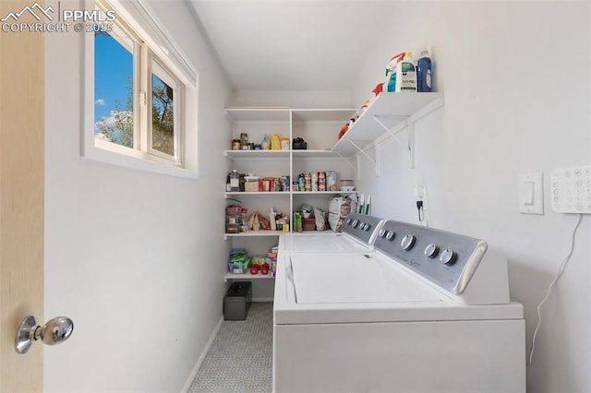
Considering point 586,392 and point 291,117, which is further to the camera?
point 291,117

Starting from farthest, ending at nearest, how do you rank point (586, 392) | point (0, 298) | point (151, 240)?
1. point (151, 240)
2. point (586, 392)
3. point (0, 298)

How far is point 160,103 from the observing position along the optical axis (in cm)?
162

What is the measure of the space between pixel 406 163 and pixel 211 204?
1584 mm

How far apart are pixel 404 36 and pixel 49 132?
1797 millimetres

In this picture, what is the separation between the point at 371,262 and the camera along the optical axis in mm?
1127

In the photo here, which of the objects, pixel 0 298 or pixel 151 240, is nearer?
pixel 0 298

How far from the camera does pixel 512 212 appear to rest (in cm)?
81

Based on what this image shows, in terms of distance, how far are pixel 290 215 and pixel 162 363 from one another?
5.68 ft

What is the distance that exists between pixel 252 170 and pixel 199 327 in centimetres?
172

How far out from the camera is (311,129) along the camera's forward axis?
308 cm

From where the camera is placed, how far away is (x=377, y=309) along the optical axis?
0.65 m

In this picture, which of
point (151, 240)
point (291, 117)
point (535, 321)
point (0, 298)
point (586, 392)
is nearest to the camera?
point (0, 298)

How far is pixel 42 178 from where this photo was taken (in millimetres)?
568

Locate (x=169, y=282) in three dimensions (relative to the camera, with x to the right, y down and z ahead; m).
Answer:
(-0.71, 0.49, 1.44)

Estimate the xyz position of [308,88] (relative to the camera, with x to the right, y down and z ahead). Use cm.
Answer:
(15, -126, 296)

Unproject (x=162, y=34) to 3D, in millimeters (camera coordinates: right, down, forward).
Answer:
(-707, -865, 1362)

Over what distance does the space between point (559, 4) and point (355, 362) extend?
1.05 meters

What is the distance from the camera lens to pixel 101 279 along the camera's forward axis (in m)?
0.90

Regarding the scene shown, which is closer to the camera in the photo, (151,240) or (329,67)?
(151,240)

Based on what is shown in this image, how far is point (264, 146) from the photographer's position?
112 inches

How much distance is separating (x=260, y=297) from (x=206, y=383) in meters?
1.29

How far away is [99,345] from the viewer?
896 millimetres
